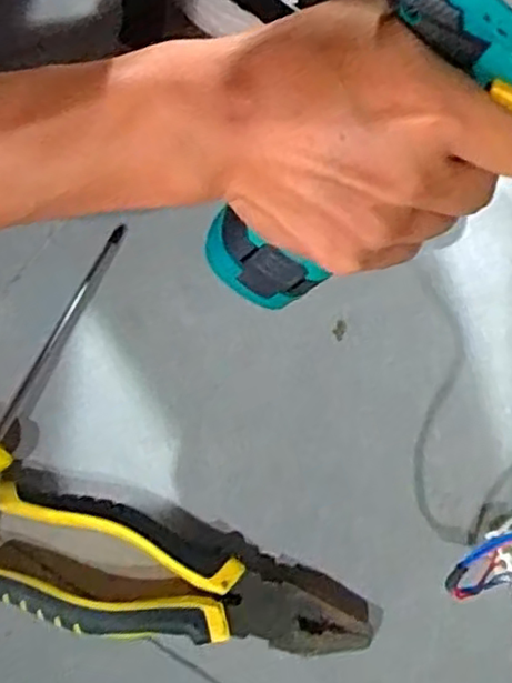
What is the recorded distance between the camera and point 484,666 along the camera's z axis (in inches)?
15.56

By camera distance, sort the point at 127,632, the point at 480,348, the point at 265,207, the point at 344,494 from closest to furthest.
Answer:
the point at 265,207
the point at 127,632
the point at 344,494
the point at 480,348

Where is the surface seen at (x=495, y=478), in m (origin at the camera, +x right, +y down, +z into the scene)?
(0.129, 0.073, 0.434)

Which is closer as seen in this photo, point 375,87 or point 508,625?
point 375,87

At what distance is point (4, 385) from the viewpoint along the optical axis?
412 millimetres

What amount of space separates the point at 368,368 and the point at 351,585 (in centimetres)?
12.1

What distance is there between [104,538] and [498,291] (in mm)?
273

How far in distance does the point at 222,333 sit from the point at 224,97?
20.2 centimetres

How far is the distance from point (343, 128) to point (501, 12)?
0.177 ft

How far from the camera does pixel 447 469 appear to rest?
43.3 cm

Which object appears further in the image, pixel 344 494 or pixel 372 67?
pixel 344 494

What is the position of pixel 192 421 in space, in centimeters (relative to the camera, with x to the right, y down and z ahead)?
(-3.4, 4.3, 42.1)

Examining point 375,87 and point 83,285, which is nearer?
point 375,87

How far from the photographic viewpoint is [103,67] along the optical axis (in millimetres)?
247

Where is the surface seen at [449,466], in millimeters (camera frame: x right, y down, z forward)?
(104, 68, 434)

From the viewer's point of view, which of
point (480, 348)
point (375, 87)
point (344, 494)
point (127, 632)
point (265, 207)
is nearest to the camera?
point (375, 87)

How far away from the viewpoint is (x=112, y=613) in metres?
0.372

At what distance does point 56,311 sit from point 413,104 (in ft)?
0.882

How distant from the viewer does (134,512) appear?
0.396 m

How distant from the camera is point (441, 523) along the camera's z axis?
421 millimetres

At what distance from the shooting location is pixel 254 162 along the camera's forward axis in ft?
0.855

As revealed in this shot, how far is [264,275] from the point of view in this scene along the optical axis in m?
0.325

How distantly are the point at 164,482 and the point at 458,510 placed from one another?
156 millimetres
